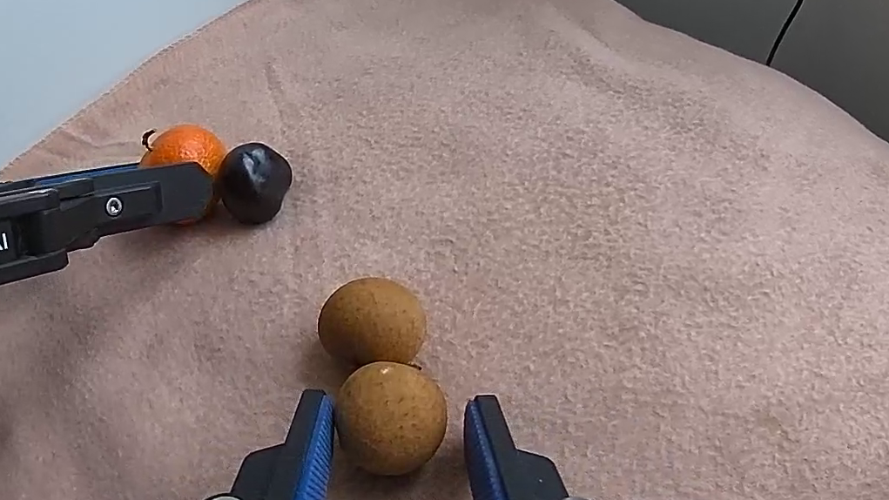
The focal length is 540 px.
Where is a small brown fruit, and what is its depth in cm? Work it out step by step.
Location: (391, 413)
Opposite edges: (391, 362), (391, 475)
Size in the image = 475 - 362 = 113 px
Real size ≈ 2.5 cm
Depth = focal length · real size / size in the image = 540 · 2.5 / 113 = 11.9 cm
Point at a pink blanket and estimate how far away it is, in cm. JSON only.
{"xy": [744, 318], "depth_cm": 12.7}
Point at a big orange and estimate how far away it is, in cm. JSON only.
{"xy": [188, 141], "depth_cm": 17.6}
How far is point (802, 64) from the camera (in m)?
0.264
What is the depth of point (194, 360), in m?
0.151
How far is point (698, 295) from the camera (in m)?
0.134
